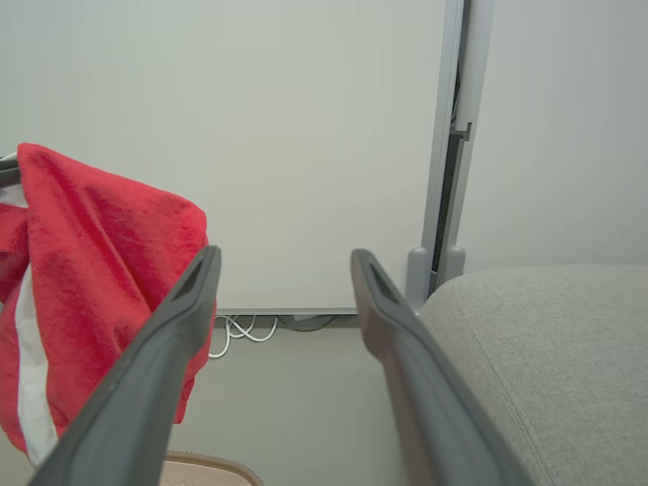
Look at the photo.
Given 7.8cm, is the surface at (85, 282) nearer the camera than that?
no
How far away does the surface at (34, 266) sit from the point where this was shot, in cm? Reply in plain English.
From where the picture was taken, the surface at (34, 266) is about 14.1cm away.
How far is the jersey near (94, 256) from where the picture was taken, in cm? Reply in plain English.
The jersey near (94, 256) lies at roughly 16.3cm from the camera.
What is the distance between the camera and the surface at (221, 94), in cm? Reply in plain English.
In this image, the depth of the surface at (221, 94) is roughly 60.5cm.
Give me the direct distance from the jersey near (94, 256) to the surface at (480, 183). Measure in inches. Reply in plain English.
The straight-line distance between the jersey near (94, 256) and the surface at (480, 183) is 27.4in.
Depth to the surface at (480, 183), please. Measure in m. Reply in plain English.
The range from the camera to the surface at (480, 183) is 0.694m.
